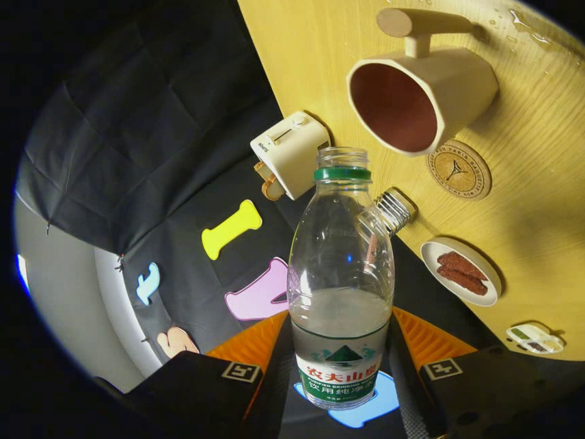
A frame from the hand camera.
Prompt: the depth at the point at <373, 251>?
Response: 0.100 metres

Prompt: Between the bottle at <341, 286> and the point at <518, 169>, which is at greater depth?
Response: The point at <518, 169>

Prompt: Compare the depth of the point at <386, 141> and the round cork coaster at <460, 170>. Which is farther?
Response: The round cork coaster at <460, 170>

